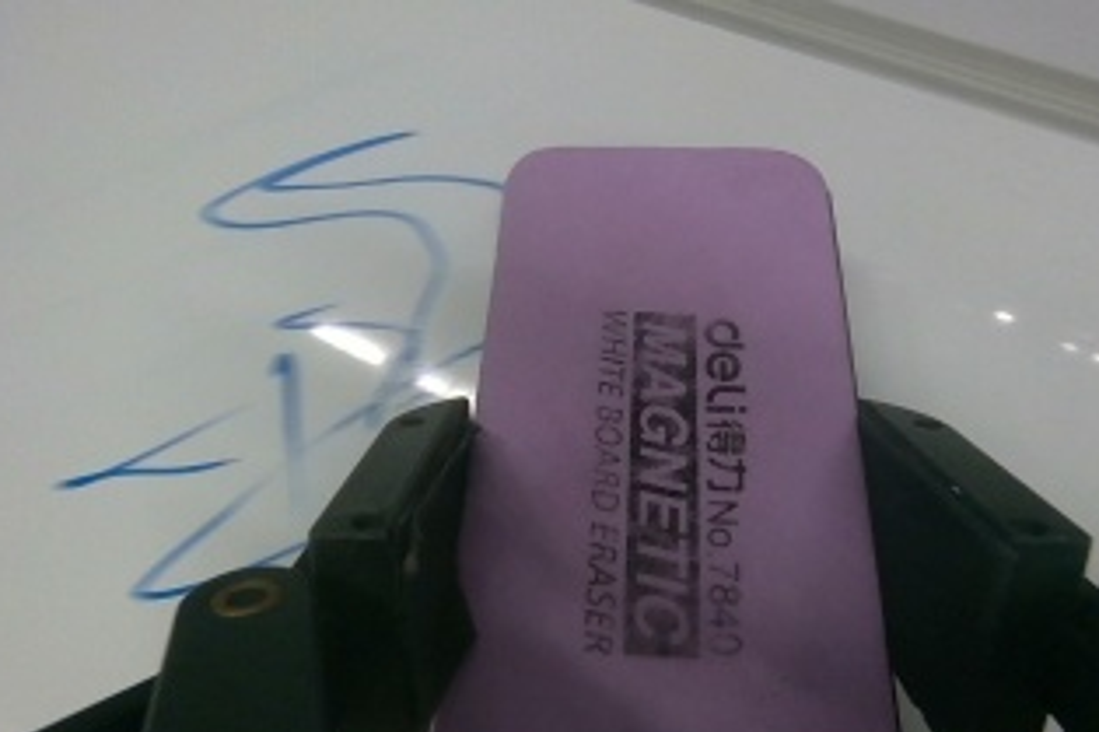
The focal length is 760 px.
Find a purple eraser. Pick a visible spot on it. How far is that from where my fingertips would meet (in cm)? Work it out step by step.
Where the fingertips would meet: pixel (643, 464), depth ~ 11.2 cm
Purple eraser: pixel (670, 705), depth ~ 7.5 cm
Forward = object depth - fingertip depth = 7.5 - 11.2 = -3.7 cm
Right of the fingertips ~ 0.0 cm
Down from the fingertips ~ 2.2 cm
Straight-line distance = sqrt(forward**2 + right**2 + down**2) = sqrt((-3.7)**2 + 0.0**2 + 2.2**2) = 4.3 cm
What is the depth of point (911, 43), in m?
0.172
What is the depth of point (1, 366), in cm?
13.8
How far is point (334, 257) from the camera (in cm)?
14.8
